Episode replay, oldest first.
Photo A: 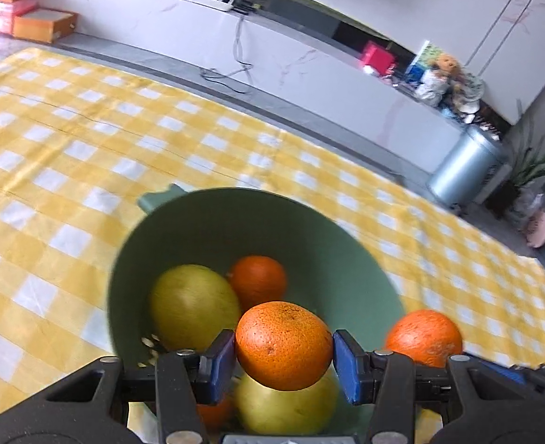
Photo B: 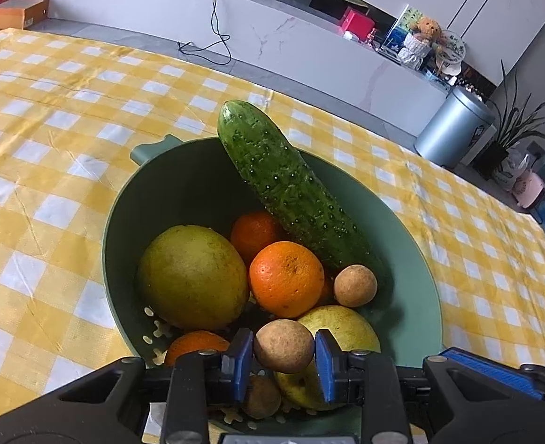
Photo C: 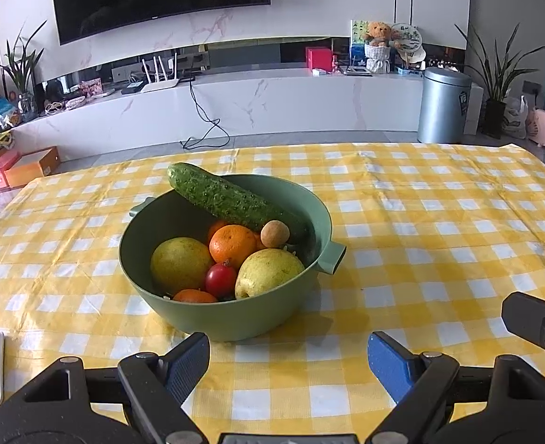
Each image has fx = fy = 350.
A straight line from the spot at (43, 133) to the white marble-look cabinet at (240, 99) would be 118.2 centimetres long.
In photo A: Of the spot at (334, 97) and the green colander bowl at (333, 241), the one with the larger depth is the spot at (334, 97).
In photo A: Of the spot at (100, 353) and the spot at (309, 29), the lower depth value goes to the spot at (100, 353).
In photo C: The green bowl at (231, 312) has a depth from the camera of 24.6 centimetres.
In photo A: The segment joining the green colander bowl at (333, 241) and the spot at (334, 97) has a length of 147.6 centimetres.
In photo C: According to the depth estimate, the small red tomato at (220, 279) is 30.4 centimetres from the camera.
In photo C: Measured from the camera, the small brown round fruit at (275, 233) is 32.2 centimetres away.
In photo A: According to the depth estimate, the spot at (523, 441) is 4.5 centimetres from the camera.
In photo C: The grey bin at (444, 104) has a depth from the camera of 148.3 centimetres.
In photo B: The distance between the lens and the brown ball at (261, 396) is 16.0 centimetres.
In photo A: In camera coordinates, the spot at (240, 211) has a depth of 26.3 centimetres.
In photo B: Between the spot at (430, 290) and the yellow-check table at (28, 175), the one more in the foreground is the spot at (430, 290).
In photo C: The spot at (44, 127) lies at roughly 169.3 centimetres from the camera.
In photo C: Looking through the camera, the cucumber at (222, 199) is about 34.7 centimetres away.
